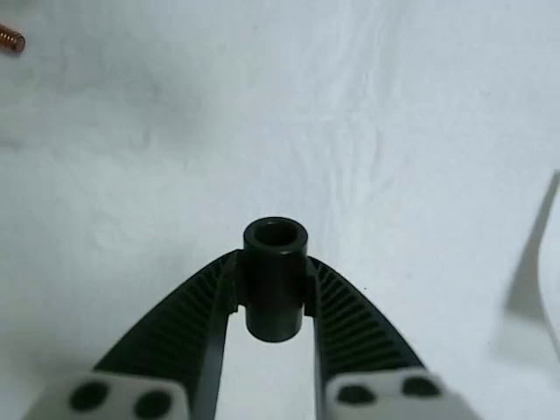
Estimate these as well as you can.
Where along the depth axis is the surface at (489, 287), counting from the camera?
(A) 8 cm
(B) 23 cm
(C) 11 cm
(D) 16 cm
B
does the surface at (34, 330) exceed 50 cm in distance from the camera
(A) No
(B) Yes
A
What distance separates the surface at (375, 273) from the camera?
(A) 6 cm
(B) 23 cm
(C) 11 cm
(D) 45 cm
B
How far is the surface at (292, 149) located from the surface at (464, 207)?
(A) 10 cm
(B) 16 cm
A
